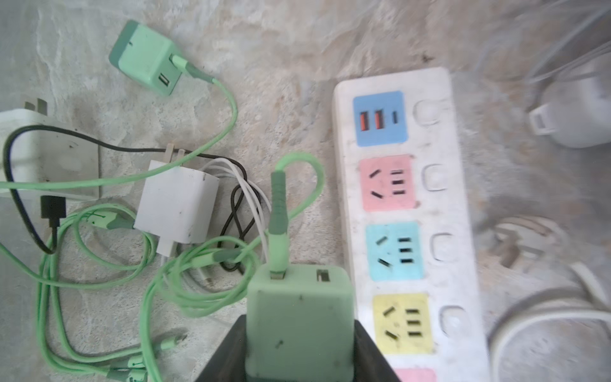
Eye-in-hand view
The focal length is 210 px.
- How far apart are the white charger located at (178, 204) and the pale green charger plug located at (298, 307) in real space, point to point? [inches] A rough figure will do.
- 5 inches.
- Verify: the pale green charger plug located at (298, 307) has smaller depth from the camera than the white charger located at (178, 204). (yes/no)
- Yes.
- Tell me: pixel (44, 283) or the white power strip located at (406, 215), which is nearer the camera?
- The white power strip located at (406, 215).
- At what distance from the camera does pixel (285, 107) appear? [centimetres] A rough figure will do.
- 19 centimetres.
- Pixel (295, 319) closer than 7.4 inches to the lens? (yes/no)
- Yes.
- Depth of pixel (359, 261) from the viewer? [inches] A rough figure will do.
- 6 inches.
